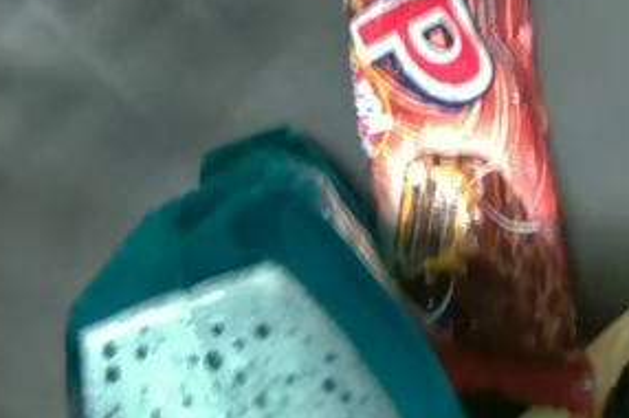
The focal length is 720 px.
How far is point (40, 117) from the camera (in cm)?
19.4
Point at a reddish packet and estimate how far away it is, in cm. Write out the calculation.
Location: (454, 119)
Opposite edges: (354, 96), (536, 74)
Span in the image = sqrt((536 - 354)^2 + (96 - 74)^2) = 183 px
Actual span: about 4.6 cm
Distance from the camera = focal length * actual span / span in the image = 720 * 4.6 / 183 = 18.1 cm
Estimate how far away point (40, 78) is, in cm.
19.3
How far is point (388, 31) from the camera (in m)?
0.172
